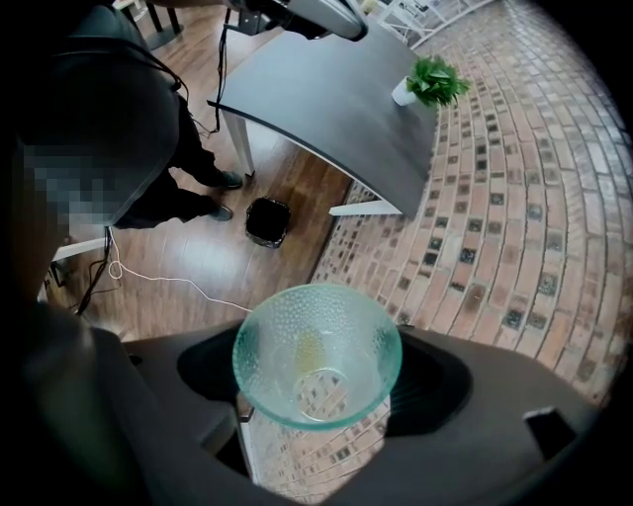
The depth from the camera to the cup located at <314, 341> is 0.101 m.
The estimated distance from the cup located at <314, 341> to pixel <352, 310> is 0.038 m.
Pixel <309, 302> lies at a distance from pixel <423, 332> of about 0.075 m.
